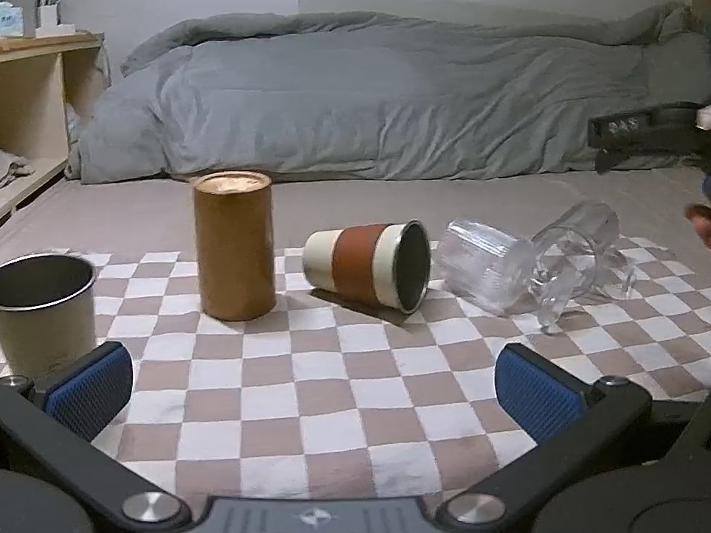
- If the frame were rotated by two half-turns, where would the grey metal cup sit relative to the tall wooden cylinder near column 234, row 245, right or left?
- Left
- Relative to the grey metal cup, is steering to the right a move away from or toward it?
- Away from
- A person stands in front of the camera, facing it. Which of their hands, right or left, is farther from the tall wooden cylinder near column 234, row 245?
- Left
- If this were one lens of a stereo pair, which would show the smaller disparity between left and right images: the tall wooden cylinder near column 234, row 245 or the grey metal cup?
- The tall wooden cylinder
